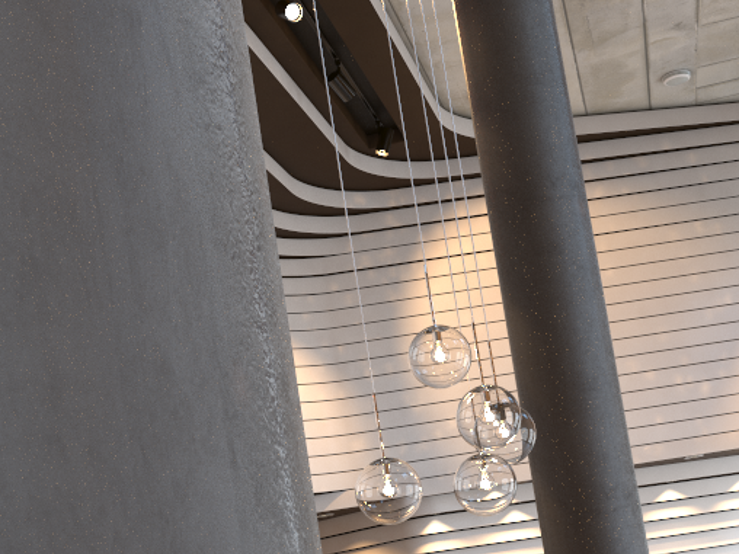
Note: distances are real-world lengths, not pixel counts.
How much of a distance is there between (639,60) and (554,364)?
7.80 m

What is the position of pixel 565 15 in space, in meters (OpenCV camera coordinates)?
(1.58, -2.08, 10.77)

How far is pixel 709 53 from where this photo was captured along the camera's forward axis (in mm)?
11932

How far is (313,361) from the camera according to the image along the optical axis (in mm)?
12672

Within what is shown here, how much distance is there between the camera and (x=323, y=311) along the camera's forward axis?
12.8 metres

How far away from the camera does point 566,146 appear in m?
4.84

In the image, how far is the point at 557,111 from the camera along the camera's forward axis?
4867 millimetres

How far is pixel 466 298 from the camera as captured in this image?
12.9 meters

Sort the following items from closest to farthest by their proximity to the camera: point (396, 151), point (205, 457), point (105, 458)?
1. point (105, 458)
2. point (205, 457)
3. point (396, 151)

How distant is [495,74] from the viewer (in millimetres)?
4896

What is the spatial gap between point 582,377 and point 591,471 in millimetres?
341

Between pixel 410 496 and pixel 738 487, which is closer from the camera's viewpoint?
pixel 410 496

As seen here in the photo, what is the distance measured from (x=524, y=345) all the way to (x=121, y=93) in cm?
441

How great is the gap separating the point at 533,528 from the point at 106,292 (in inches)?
510

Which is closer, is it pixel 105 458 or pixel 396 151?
pixel 105 458

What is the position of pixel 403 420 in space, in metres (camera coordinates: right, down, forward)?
(0.34, 1.41, 12.56)

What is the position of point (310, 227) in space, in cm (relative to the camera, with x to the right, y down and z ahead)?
(-57, -47, 1278)

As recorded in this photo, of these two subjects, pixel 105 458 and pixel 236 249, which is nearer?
pixel 105 458

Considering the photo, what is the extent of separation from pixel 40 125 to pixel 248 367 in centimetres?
8

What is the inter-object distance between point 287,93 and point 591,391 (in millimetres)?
6368

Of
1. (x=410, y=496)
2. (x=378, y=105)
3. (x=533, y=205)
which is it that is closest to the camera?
(x=410, y=496)

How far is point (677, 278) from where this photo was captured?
12889 mm

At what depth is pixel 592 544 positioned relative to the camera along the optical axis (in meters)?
4.41
